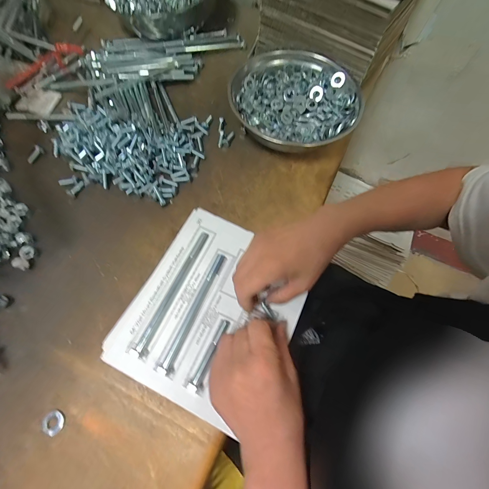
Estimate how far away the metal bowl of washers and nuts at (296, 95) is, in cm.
43.1
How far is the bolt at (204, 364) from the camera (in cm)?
29.0
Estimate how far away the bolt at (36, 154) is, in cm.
41.2
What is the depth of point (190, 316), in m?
0.303
